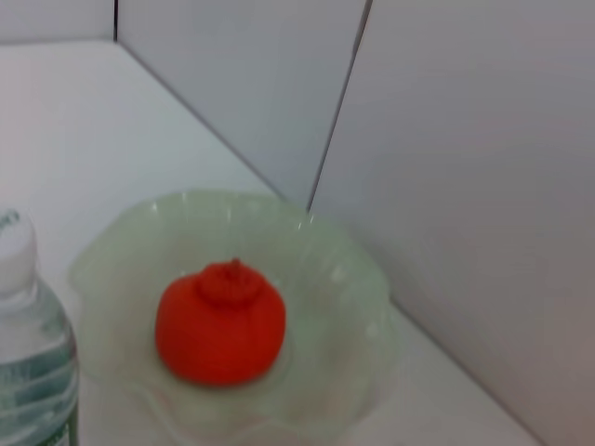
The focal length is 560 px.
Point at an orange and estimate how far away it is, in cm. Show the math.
Location: (219, 322)
Opposite edges: (156, 322), (284, 322)
Size in the image = 284 - 156 = 128 px
Actual size ≈ 8.4 cm
Distance = focal length * actual size / size in the image = 560 * 8.4 / 128 = 36.8 cm
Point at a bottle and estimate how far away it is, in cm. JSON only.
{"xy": [28, 349], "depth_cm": 21.8}
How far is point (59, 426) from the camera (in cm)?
24.6
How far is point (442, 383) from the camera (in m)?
0.427
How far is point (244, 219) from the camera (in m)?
0.454
